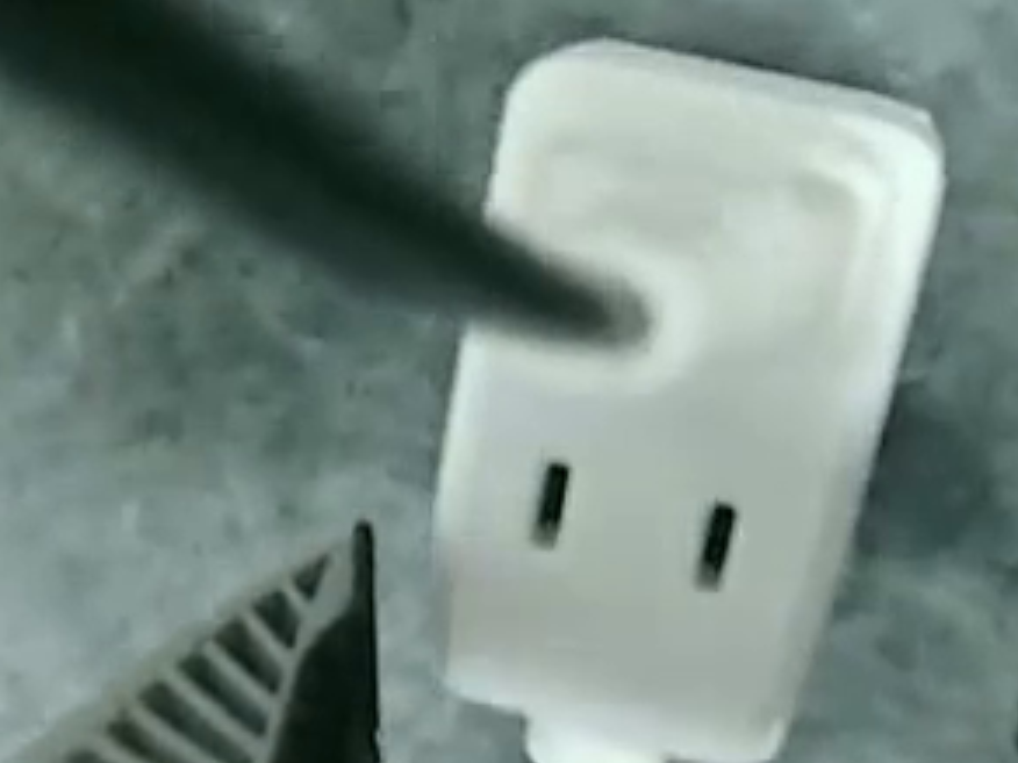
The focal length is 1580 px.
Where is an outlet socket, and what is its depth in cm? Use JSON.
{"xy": [688, 402], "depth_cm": 10.7}
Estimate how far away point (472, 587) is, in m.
0.113
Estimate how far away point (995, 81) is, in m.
0.113
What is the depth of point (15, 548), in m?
0.133
